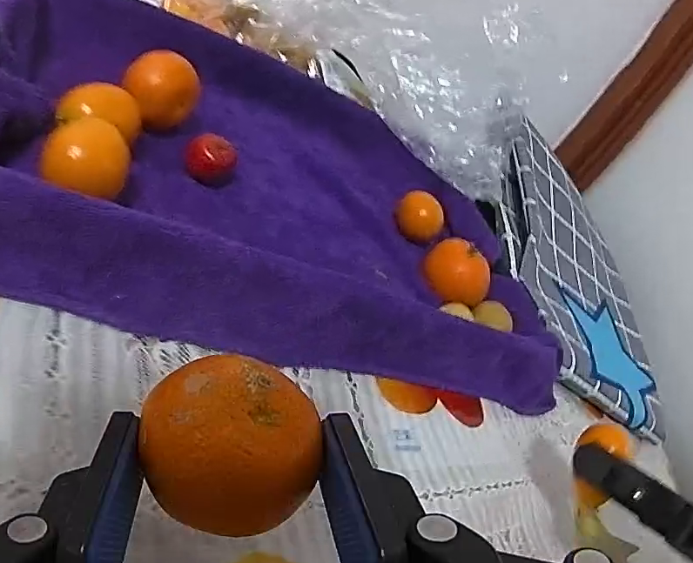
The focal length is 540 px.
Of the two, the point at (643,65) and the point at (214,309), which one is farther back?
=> It would be the point at (643,65).
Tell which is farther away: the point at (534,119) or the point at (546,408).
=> The point at (534,119), by depth.
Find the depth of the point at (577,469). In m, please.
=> Approximately 0.226 meters.
